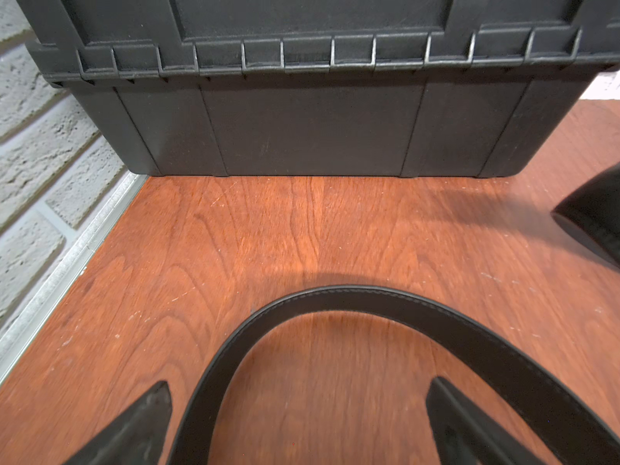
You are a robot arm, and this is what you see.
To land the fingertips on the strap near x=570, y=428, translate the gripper 5 inches right, 2 inches down and 0 inches forward.
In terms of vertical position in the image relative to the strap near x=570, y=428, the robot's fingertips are further up.
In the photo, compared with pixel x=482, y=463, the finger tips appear higher.
